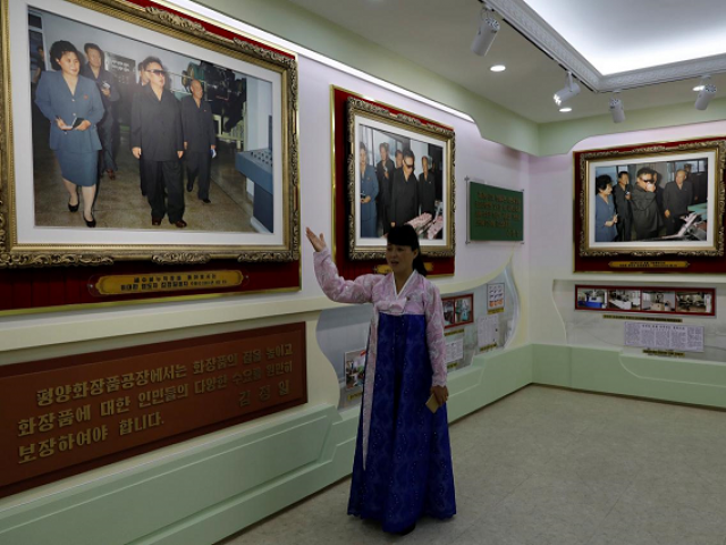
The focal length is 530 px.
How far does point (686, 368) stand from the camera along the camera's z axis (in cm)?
562

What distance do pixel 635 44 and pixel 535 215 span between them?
7.85ft

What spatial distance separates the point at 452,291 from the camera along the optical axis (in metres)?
5.09

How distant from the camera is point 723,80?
4.76 m

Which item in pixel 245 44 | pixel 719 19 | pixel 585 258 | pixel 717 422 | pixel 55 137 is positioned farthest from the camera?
pixel 585 258

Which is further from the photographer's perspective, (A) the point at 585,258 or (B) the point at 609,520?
(A) the point at 585,258

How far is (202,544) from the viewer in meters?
2.88

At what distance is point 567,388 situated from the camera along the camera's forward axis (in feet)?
20.9

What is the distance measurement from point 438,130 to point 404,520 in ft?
10.8

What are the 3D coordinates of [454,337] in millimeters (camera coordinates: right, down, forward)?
(911, 651, 5250)

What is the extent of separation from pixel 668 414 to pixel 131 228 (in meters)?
5.31

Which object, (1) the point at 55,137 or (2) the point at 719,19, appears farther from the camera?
(2) the point at 719,19

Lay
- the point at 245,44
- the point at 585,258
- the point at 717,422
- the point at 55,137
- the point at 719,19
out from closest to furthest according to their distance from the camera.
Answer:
the point at 55,137 < the point at 245,44 < the point at 719,19 < the point at 717,422 < the point at 585,258

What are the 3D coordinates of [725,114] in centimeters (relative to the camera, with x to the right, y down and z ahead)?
(368, -161, 534)

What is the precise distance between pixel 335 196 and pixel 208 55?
1.26 m

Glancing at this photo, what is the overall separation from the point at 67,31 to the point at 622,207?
5.61m

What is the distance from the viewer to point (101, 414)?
2.49 meters

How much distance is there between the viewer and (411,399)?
2.98 metres

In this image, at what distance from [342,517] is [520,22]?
3484mm

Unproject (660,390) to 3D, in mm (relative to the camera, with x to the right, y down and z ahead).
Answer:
(3262, 1286, 5766)

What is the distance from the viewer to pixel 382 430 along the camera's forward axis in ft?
9.89

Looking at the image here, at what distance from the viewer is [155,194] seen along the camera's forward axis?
2672mm

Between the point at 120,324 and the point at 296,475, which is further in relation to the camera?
the point at 296,475
